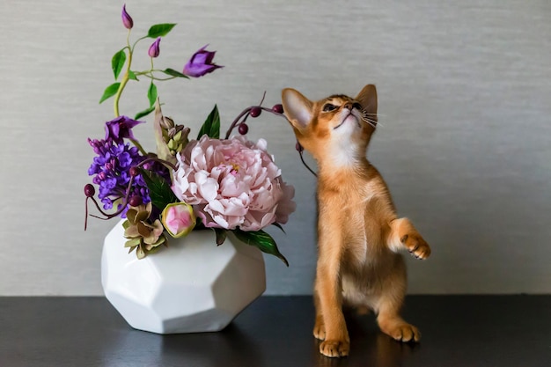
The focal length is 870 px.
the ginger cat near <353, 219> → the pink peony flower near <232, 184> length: 12.8 centimeters
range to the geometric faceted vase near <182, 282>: 85.8 centimeters
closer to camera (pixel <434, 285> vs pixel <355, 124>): Pixel <355, 124>
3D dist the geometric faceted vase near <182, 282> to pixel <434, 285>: 37.3 centimeters
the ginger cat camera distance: 87.3 centimeters
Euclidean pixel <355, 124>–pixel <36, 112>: 40.6 centimeters
